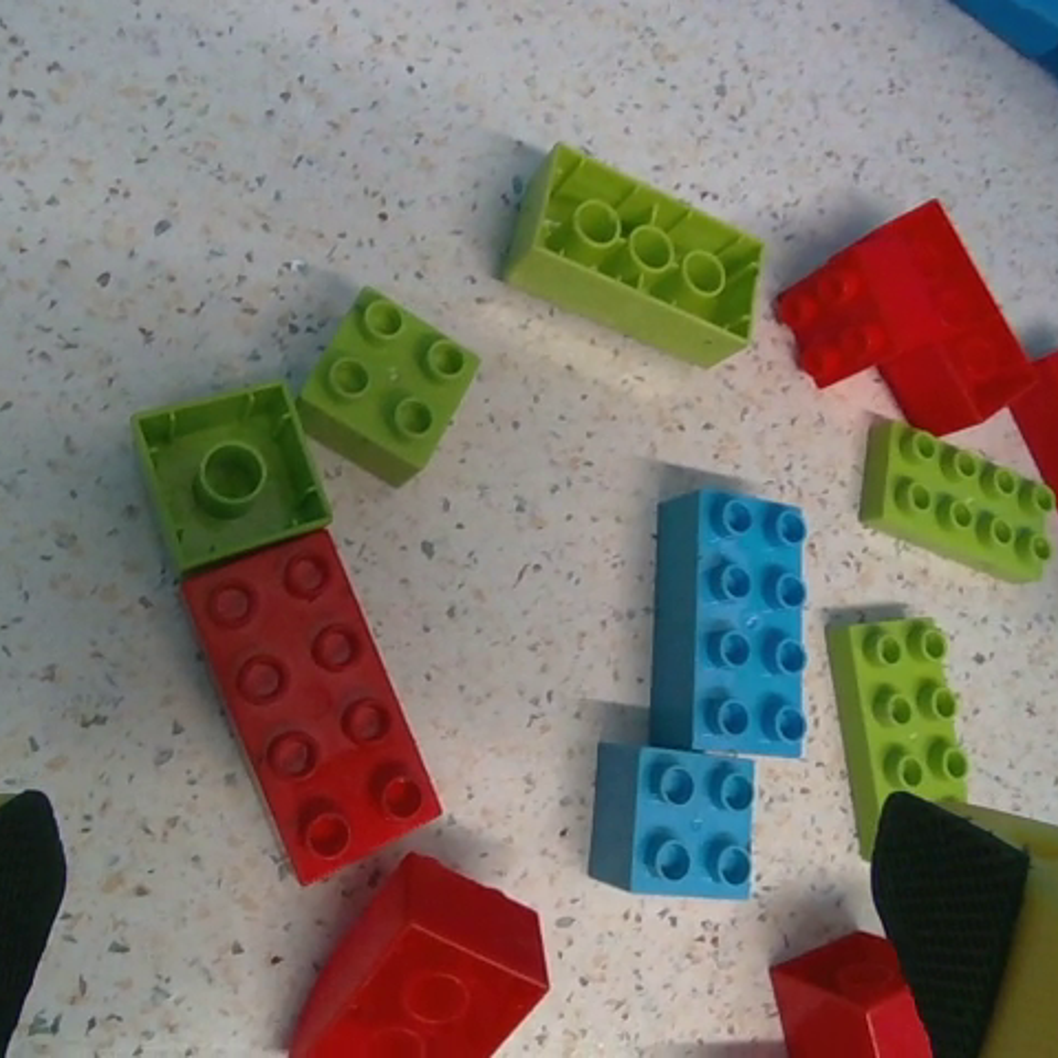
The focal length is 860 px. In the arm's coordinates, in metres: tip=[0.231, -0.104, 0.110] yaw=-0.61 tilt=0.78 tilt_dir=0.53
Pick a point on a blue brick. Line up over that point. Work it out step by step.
Blue brick: at (673, 810)
Where the gripper would land: (315, 788)
Error right in the picture ≈ 0.081 m
Error up in the picture ≈ -0.007 m
Picture right, in the arm's axes = (cos(yaw), sin(yaw)) = (cos(-0.61), sin(-0.61)) = (0.820, -0.573)
Picture up, in the arm's axes = (-sin(yaw), cos(yaw)) = (0.573, 0.820)
Move = error right × picture right + error up × picture up = 0.081 × (0.820, -0.573) + (-0.007) × (0.573, 0.820) = (0.062, -0.052) m
Target = tip + move = (0.231, -0.104) + (0.062, -0.052) = (0.293, -0.156) m
Length of the move = √(0.062² + (-0.052)²) = 0.081 m
Lined up before moving (within 0.02 m)? 0.081 ≥ 0.02, so no
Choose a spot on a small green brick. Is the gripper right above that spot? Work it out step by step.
Small green brick: at (232, 483)
Where the gripper would land: (315, 788)
Error right in the picture ≈ -0.019 m
Error up in the picture ≈ 0.061 m
Picture right, in the arm's axes = (cos(yaw), sin(yaw)) = (cos(-0.61), sin(-0.61)) = (0.820, -0.573)
Picture up, in the arm's axes = (-sin(yaw), cos(yaw)) = (0.573, 0.820)
Move = error right × picture right + error up × picture up = -0.019 × (0.820, -0.573) + 0.061 × (0.573, 0.820) = (0.019, 0.061) m
Target = tip + move = (0.231, -0.104) + (0.019, 0.061) = (0.250, -0.043) m
Length of the move = √(0.019² + 0.061²) = 0.064 m
Lined up (within 0.02 m)? 0.064 ≥ 0.02, so no
